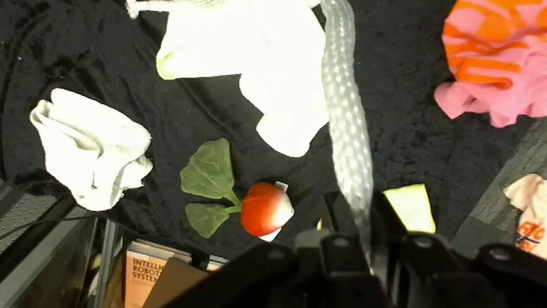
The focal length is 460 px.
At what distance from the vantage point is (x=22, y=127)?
2.504 feet

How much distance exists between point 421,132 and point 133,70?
0.421m

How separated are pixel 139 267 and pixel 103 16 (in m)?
0.933

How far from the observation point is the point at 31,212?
1560 mm

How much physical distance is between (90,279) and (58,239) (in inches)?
45.77

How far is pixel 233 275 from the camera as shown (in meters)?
0.110

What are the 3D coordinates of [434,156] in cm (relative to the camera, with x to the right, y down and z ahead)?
(22.6, 0.4, 64.6)

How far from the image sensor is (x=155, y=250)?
4.408 feet

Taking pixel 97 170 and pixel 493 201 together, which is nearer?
pixel 97 170

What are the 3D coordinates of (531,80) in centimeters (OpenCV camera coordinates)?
(28.7, -8.2, 51.4)

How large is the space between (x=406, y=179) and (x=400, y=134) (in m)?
0.073

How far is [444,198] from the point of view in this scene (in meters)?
0.673

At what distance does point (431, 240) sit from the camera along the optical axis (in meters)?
0.128

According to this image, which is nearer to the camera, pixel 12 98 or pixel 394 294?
pixel 394 294

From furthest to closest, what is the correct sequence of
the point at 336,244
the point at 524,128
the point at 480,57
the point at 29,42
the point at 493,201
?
the point at 493,201
the point at 29,42
the point at 524,128
the point at 480,57
the point at 336,244

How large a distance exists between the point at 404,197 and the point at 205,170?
30.2cm

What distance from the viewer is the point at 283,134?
0.652 m

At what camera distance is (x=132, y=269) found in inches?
55.05

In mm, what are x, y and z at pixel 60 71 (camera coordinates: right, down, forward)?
(-323, -125, 701)

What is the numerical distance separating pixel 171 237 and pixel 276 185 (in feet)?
0.760

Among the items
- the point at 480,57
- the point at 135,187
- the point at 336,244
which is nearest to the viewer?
the point at 336,244

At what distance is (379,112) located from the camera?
24.92 inches
